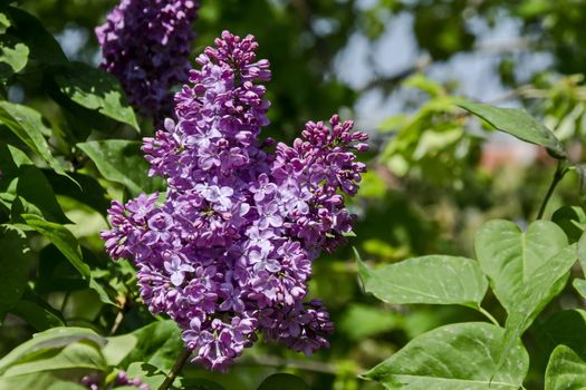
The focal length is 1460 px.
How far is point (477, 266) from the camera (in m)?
0.733
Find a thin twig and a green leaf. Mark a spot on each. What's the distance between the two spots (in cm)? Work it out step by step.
Thin twig: pixel (551, 187), depth ~ 75.6 cm
Green leaf: pixel (537, 296), depth ~ 61.8 cm
Gap in the image plane ~ 5.6 cm
Depth gap = 75.6 - 61.8 = 13.8 cm
Straight-line distance = sqrt(gap in the image plane**2 + depth gap**2) = sqrt(5.6**2 + 13.8**2) = 14.9 cm
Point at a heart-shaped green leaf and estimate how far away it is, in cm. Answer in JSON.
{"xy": [426, 281], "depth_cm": 71.5}
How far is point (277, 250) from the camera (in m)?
0.627
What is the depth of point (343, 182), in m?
0.642
